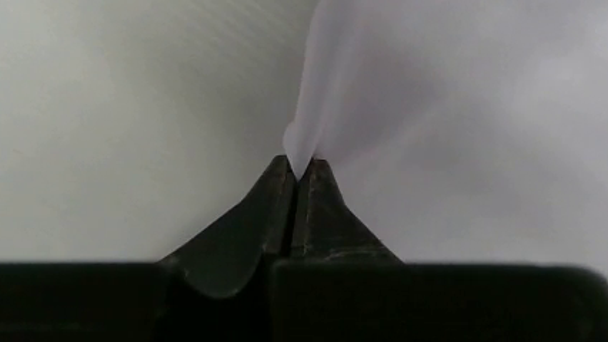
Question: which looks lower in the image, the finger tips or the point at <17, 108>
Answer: The finger tips.

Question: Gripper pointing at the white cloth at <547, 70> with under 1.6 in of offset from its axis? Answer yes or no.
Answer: No.

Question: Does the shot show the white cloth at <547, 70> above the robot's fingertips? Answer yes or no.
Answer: Yes.

